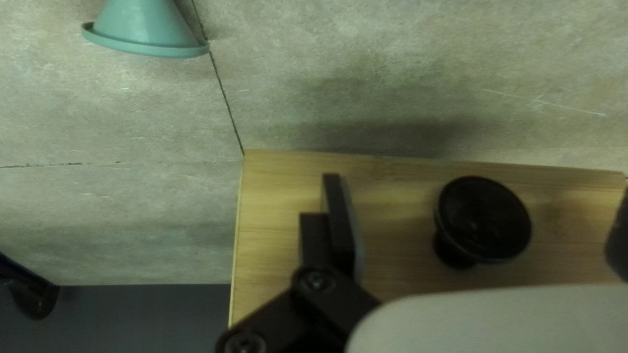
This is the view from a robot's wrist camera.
1. From the camera's point of view, which is nearer: the black knob near column 484, row 220 or the spot at pixel column 604, row 218?
black knob near column 484, row 220
2. From the camera's point of view, which is nearer: the spot at pixel column 19, row 23 or the spot at pixel column 261, row 117?
spot at pixel column 19, row 23
3. From the camera's point of view, which is nearer: the spot at pixel column 237, row 86 or the spot at pixel column 361, row 254?
spot at pixel column 361, row 254
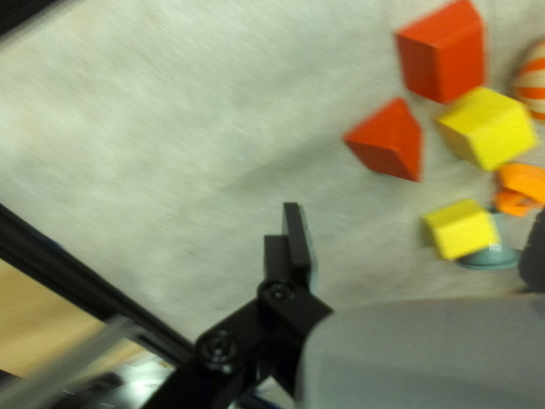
4. From the camera's point of view, which is nearer: the spot at pixel column 449, row 127 or the yellow block near column 461, row 229?
spot at pixel column 449, row 127
5. From the camera's point of view, which is nearer: the spot at pixel column 361, row 123 or the spot at pixel column 375, row 376?
spot at pixel column 375, row 376
6. From the camera's point of view, which is nearer: the spot at pixel column 158, row 252 or the spot at pixel column 339, row 46?
spot at pixel column 339, row 46
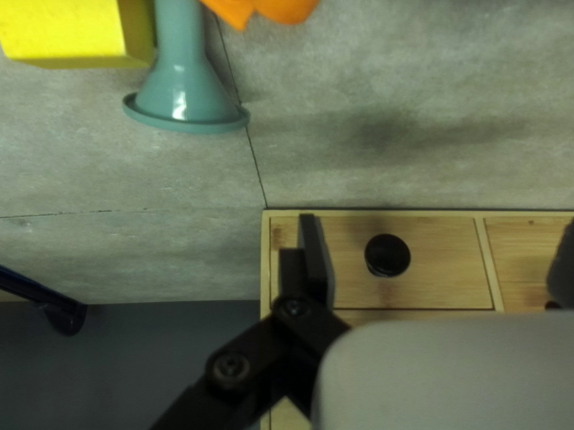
7. From the camera's point of view, which is nearer: the round knob near column 387, row 255 or the spot at pixel column 184, row 406?
spot at pixel column 184, row 406
8. From the camera's point of view, which is nearer: the yellow block near column 67, row 32 or the spot at pixel column 142, row 251?
yellow block near column 67, row 32
9. From the camera's point of view, which is nearer: the spot at pixel column 24, row 296 or the spot at pixel column 484, row 223?
spot at pixel column 484, row 223
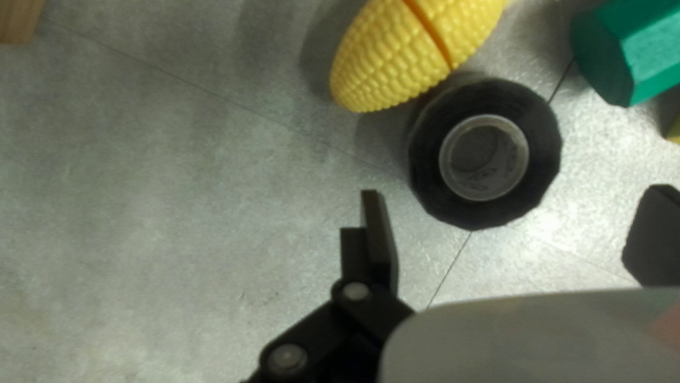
10. From the camera's point of view, which is nearer: the yellow ribbed corn cob near column 428, row 37 or the spot at pixel column 633, row 128?
yellow ribbed corn cob near column 428, row 37
11. From the camera's point of view, which is nearer: the round black tape roll near column 440, row 179 or the spot at pixel column 317, row 169?
round black tape roll near column 440, row 179
